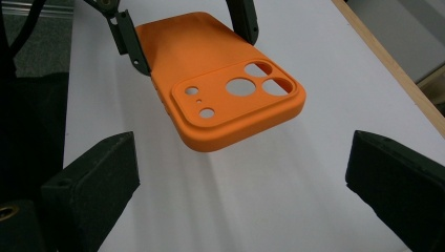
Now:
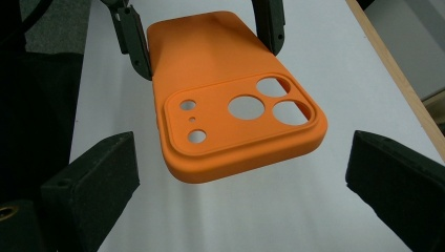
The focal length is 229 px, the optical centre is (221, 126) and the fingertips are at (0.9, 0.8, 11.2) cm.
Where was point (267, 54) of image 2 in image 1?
[246, 44]
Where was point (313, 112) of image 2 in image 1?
[294, 85]
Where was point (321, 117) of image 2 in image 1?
[301, 88]
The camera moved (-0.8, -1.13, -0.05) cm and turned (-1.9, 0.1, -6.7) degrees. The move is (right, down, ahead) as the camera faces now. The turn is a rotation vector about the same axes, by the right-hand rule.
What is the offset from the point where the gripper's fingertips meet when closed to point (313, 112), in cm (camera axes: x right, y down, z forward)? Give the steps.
Match in image 1: (294, 85)
Lens distortion: small
Without the rotation = (294, 85) rotated by (1.9, -0.1, 6.7) degrees = (299, 86)
Disparity in y = 86 - 112 = -26 px
Pixels from centre = 86 - 126 = -40 px
Depth = (focal length · move down - pixels from centre · move ahead) / disparity = (229 · (-1.13) - (-40) · (-0.05)) / (-26) = (-258.77 - 2) / (-26) = -260.77 / (-26) = 10.0 cm
Right of the camera = (x - centre x) · depth / focal length = (313 - 221) · 10.0 / 229 = 4.0 cm
Down from the camera = (y - centre y) · depth / focal length = (112 - 126) · 10.0 / 229 = -0.6 cm
From the fingertips = (right, down, depth) - fingertips = (4.0, -0.6, 10.0) - (0.9, 0.8, 11.2) = (3.1, -1.4, -1.2) cm
Is that point where the fingertips would close? maybe
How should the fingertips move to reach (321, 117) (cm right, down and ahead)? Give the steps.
Match in image 1: (301, 88)
Lens distortion: small
Without the rotation = (301, 88) rotated by (1.9, -0.1, 6.7) degrees = (305, 90)
Disparity in y = 90 - 117 = -27 px
Pixels from centre = 90 - 126 = -36 px
Depth = (focal length · move down - pixels from centre · move ahead) / disparity = (229 · (-1.13) - (-36) · (-0.05)) / (-27) = (-258.77 - 1.8) / (-27) = -260.57 / (-27) = 9.7 cm
Right of the camera = (x - centre x) · depth / focal length = (321 - 221) · 9.7 / 229 = 4.2 cm
Down from the camera = (y - centre y) · depth / focal length = (117 - 126) · 9.7 / 229 = -0.4 cm
From the fingertips = (right, down, depth) - fingertips = (4.2, -0.4, 9.7) - (0.9, 0.8, 11.2) = (3.3, -1.2, -1.5) cm
Is that point where the fingertips would close? maybe
